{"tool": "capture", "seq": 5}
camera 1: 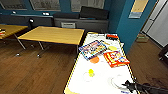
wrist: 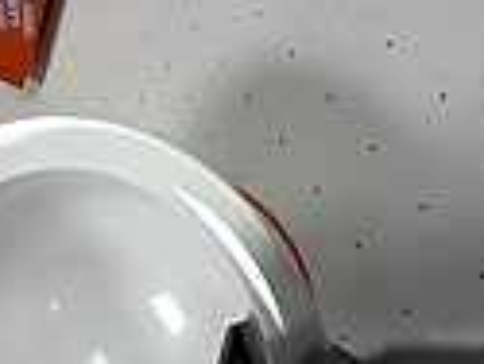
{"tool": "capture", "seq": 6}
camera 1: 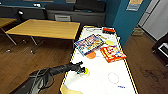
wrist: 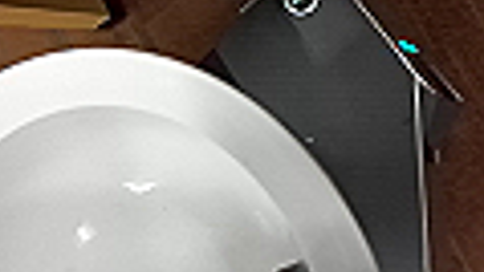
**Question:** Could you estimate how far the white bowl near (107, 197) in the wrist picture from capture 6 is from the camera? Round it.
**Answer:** 17 centimeters

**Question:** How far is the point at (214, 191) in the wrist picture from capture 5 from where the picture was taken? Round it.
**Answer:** 9 centimeters

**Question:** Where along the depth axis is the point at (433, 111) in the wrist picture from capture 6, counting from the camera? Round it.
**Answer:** 46 centimeters

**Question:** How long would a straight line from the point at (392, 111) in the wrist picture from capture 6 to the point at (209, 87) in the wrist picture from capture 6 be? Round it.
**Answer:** 39 centimeters

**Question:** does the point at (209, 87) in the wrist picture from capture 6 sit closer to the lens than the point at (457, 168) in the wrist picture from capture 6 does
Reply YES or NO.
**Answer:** YES

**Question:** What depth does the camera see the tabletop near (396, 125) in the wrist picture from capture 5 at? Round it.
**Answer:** 12 centimeters

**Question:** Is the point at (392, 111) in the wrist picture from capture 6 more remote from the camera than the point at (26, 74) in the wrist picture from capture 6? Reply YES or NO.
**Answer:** YES

